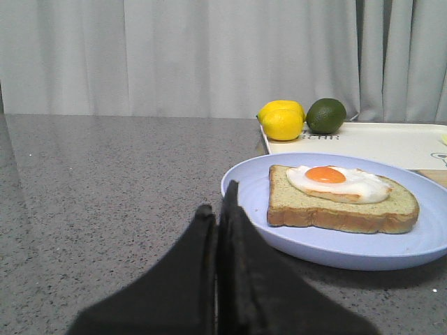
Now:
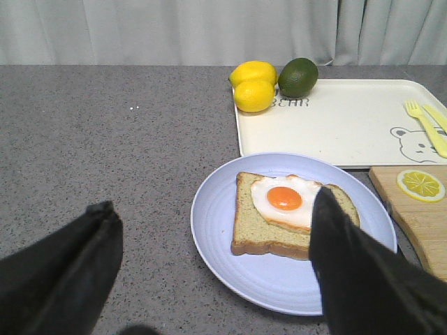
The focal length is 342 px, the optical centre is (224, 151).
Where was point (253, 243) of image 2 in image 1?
[293, 208]
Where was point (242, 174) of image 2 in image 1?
[275, 166]
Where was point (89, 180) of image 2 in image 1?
[113, 176]
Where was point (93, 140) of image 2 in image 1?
[120, 154]
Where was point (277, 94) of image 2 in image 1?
[306, 132]
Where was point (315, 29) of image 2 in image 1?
[338, 84]
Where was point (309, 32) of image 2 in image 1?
[333, 87]
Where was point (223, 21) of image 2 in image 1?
[250, 76]
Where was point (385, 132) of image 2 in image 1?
[426, 155]
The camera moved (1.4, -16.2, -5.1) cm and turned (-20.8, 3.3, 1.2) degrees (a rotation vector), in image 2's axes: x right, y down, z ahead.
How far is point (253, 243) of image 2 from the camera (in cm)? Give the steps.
Same point in image 1: (293, 208)
Lens distortion: small
Without the rotation = (293, 208) rotated by (20.8, -3.3, -1.2) degrees = (273, 81)
Disparity in y = 81 - 243 = -162 px
Pixels from centre = 81 - 151 = -70 px
Depth = (focal length · move down - pixels from centre · move ahead) / disparity = (342 · (-16.2) - (-70) · (-5.1)) / (-162) = (-5540.4 - 357) / (-162) = -5897.4 / (-162) = 36.4 cm
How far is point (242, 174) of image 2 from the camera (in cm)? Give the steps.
Same point in image 1: (275, 166)
Lens distortion: small
Without the rotation = (275, 166) rotated by (20.8, -3.3, -1.2) degrees = (256, 37)
Disparity in y = 37 - 174 = -137 px
Pixels from centre = 37 - 151 = -114 px
Depth = (focal length · move down - pixels from centre · move ahead) / disparity = (342 · (-16.2) - (-114) · (-5.1)) / (-137) = (-5540.4 - 581.4) / (-137) = -6121.8 / (-137) = 44.7 cm
